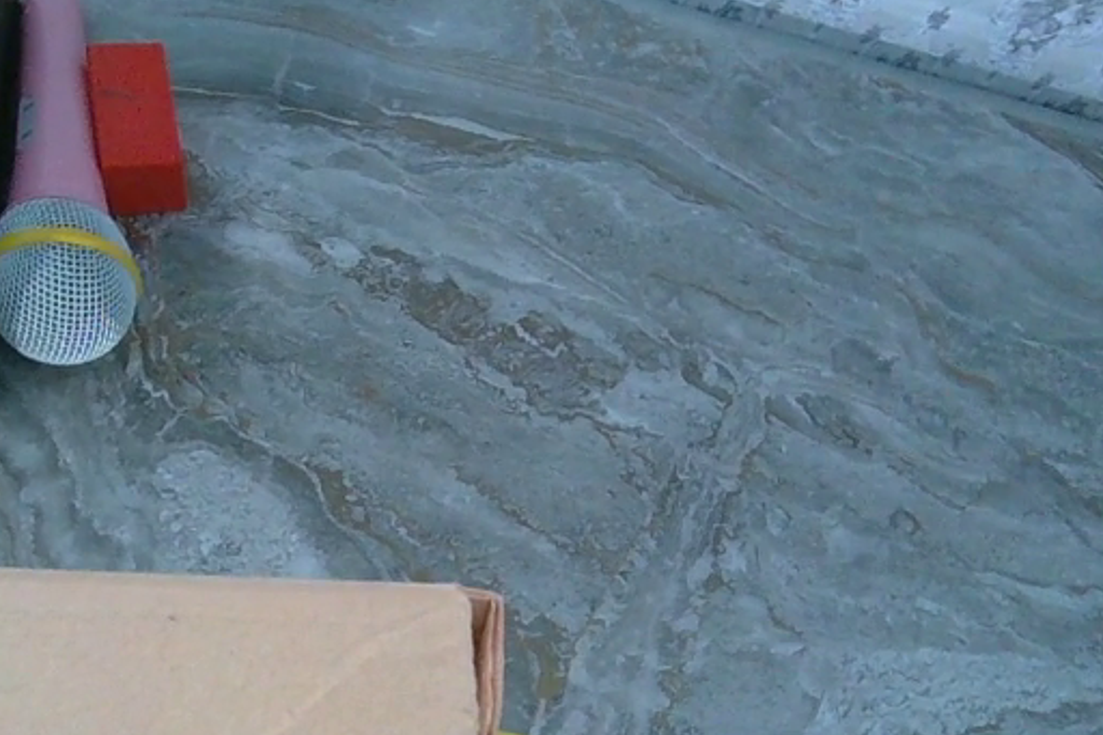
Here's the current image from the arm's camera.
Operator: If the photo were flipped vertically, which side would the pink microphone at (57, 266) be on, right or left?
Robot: Left.
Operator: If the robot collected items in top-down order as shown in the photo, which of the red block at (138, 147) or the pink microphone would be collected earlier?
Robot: The red block.
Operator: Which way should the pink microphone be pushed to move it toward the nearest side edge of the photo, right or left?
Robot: Left.
